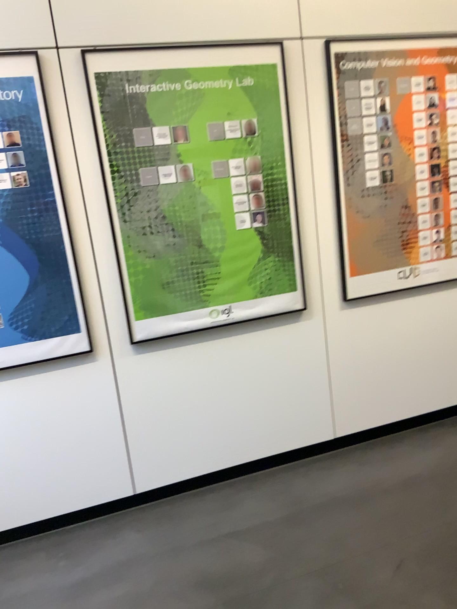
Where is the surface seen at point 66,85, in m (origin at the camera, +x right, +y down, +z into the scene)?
(-0.68, -0.89, 2.13)

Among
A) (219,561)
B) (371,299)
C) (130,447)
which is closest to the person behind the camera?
(219,561)

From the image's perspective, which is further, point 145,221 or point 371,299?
point 371,299

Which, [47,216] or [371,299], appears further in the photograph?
[371,299]

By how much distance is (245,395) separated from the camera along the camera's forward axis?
8.61ft

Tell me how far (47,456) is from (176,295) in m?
0.97

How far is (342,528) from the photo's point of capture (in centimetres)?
217

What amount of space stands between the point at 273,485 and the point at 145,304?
3.66 ft

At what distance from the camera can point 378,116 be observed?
8.38 ft

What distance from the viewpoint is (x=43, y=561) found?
2195mm

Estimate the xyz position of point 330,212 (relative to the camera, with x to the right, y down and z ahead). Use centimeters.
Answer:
(53, -44, 259)

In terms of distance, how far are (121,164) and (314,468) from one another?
70.7 inches

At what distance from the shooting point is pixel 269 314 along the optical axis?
2.57 m

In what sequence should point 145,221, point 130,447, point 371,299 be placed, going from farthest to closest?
1. point 371,299
2. point 130,447
3. point 145,221

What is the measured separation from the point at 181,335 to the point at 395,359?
1.25 m

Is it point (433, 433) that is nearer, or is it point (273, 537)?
point (273, 537)

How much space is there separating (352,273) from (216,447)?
1.15m

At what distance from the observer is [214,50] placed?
227cm

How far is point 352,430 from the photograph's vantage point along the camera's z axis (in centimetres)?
286

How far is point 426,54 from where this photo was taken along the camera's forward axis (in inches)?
101

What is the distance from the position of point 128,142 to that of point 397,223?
145 centimetres

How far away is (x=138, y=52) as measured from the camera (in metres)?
2.18

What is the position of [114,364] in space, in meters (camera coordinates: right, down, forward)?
(-0.54, 0.31, 2.39)
